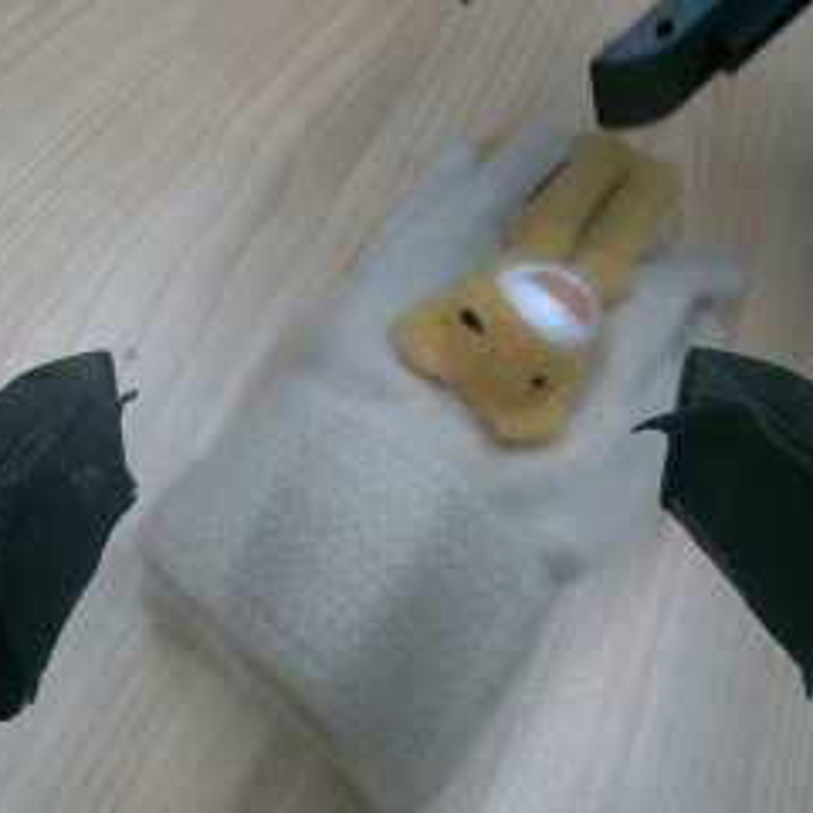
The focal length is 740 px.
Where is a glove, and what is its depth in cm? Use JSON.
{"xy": [367, 540], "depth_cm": 13.5}
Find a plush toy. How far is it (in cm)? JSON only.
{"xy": [496, 337], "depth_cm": 14.7}
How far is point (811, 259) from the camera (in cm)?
25.1
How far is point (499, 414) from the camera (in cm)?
15.0
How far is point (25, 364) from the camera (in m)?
0.192
